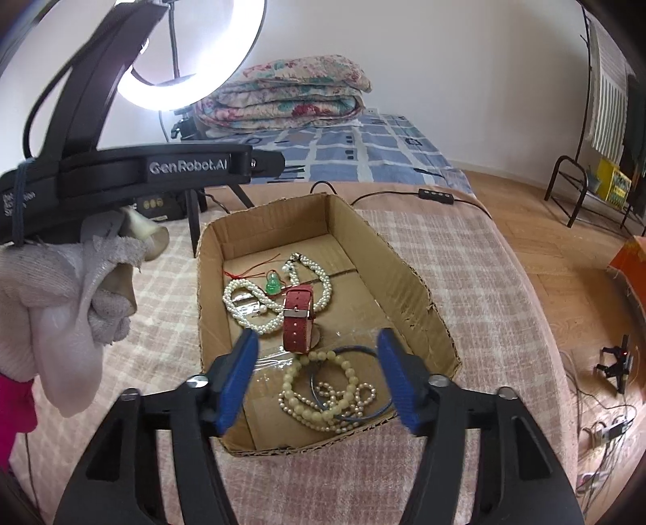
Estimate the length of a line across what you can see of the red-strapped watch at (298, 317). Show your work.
Physical span ≈ 5.5 cm
Endpoints: (298, 284), (298, 353)
Span in pixels = 353 − 284 = 69 px
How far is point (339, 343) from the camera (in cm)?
21.8
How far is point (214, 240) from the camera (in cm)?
28.6
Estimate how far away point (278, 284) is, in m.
0.269
